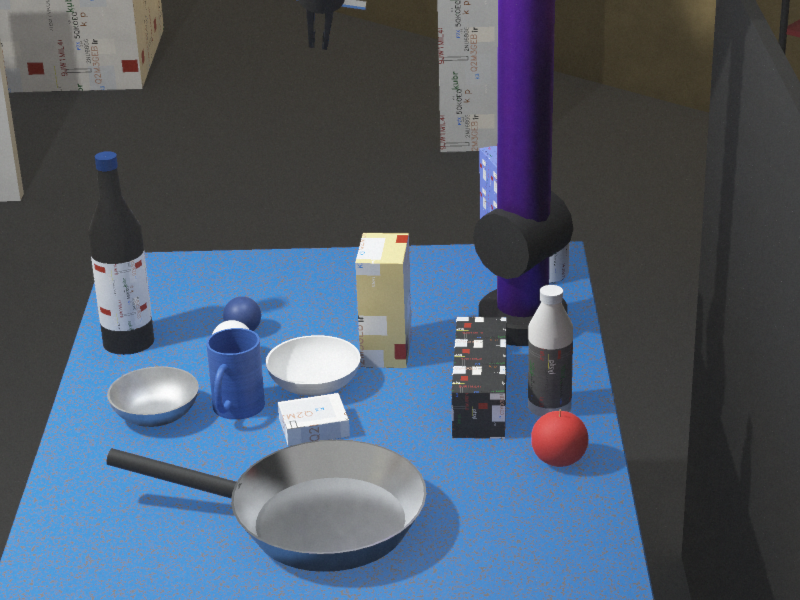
Determine the additional camera distance of the surface at (x=224, y=272) over the box near (x=313, y=419). Don't use digits.
forty-three centimetres
Determine the additional camera distance of the surface at (x=269, y=192) over the pan near (x=312, y=500). Don't use digits.
two hundred thirty-four centimetres
Estimate depth: the bowl near (x=153, y=395). Don't use digits.
two hundred thirty-seven centimetres
Under 100 centimetres from the camera, the ball near (x=243, y=312)?
no
